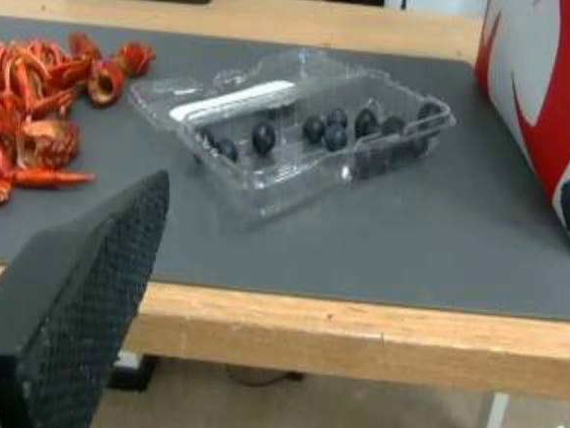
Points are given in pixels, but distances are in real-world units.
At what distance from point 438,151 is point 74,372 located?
0.357 meters

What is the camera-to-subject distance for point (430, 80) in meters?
0.537

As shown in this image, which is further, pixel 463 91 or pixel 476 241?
pixel 463 91

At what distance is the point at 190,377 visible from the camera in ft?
4.089

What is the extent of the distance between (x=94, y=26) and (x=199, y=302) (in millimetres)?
460

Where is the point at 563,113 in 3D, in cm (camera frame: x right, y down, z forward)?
(18.8, -5.0, 30.2)

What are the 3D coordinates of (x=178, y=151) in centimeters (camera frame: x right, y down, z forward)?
(-8.2, -3.7, 37.4)

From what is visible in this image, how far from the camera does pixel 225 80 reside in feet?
1.589

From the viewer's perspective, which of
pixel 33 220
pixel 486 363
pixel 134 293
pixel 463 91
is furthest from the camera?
pixel 463 91

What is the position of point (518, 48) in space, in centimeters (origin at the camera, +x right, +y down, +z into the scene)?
(18.9, -10.0, 36.5)

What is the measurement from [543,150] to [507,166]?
52 mm

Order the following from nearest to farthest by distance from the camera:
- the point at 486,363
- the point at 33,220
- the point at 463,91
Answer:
the point at 486,363 < the point at 33,220 < the point at 463,91

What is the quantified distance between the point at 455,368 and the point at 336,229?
98 mm

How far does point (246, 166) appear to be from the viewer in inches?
14.18

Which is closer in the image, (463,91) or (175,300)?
(175,300)

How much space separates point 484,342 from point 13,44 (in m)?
0.398

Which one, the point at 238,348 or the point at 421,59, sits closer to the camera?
the point at 238,348

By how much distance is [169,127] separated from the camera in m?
0.368

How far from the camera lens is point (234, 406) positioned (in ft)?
3.874

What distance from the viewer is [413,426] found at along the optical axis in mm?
1150

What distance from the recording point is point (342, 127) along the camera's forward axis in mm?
411

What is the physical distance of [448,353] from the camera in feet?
0.786

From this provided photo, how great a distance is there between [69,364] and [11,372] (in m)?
0.012
